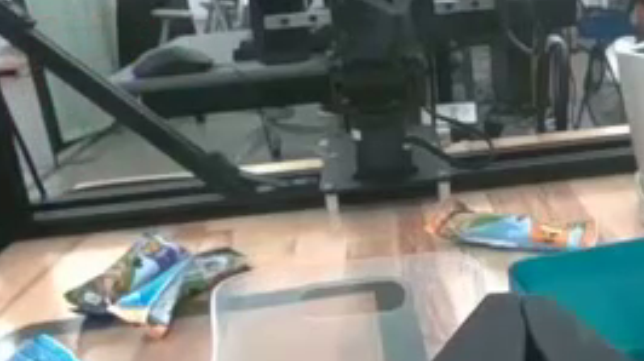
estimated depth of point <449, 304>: 0.536 m.
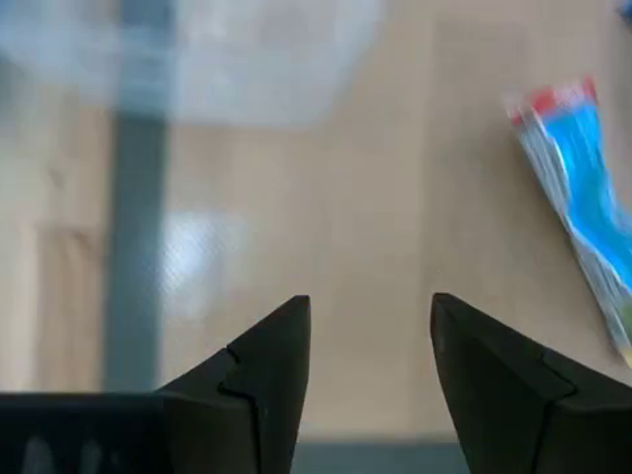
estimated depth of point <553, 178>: 0.173 m.
